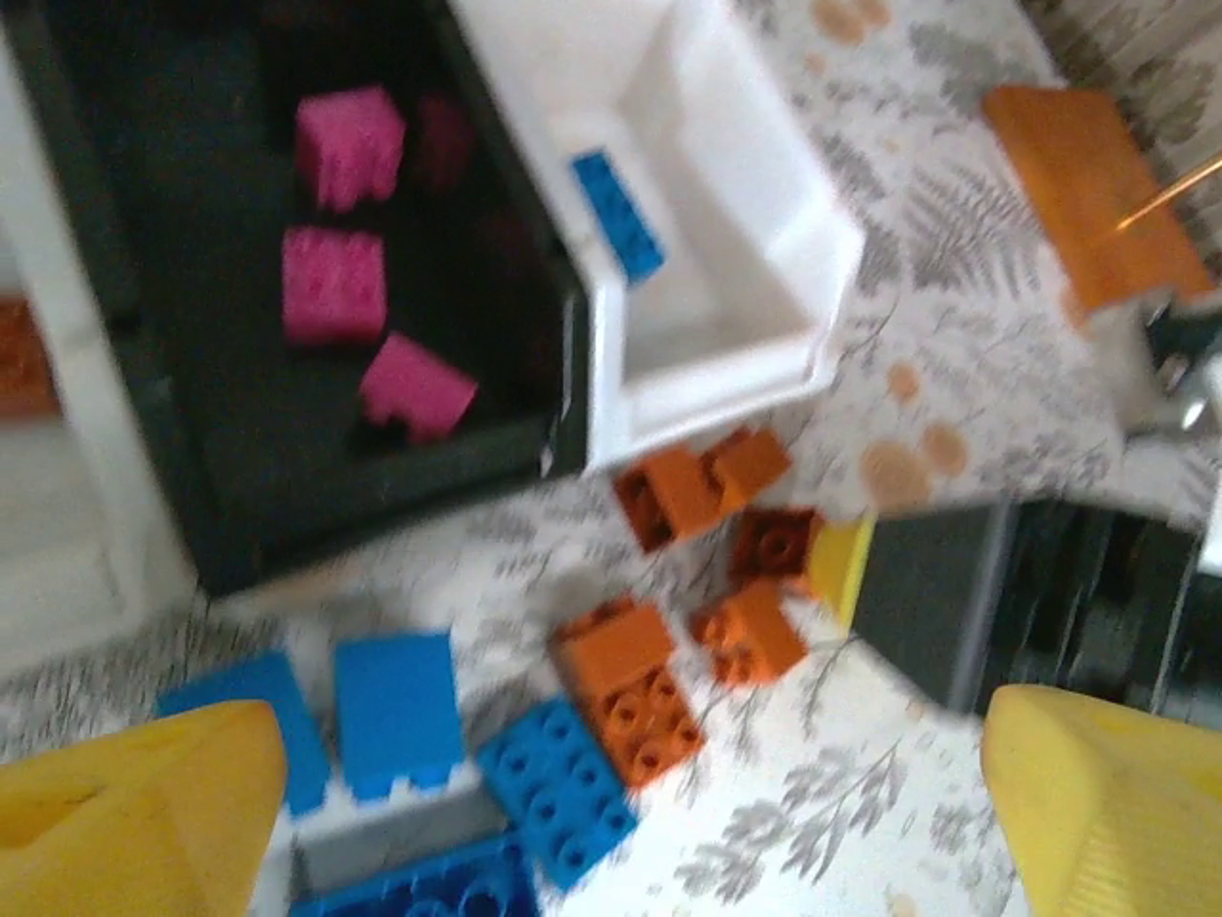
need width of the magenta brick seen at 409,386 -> Around 32 millimeters
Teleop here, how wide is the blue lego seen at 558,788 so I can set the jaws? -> Around 33 millimeters
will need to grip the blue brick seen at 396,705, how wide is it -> Around 31 millimeters
